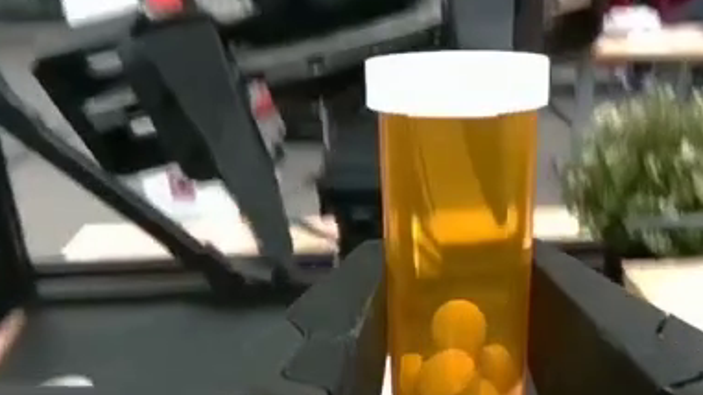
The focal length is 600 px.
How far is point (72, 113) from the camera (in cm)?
18.7
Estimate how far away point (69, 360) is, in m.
0.525
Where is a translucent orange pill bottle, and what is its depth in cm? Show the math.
Location: (458, 253)
Opposite edges: (384, 257), (532, 257)
Apparent size = 532 − 384 = 148 px
Physical size ≈ 2.2 cm
Depth = focal length × physical size / apparent size = 600 × 2.2 / 148 = 8.9 cm
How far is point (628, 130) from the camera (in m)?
0.520
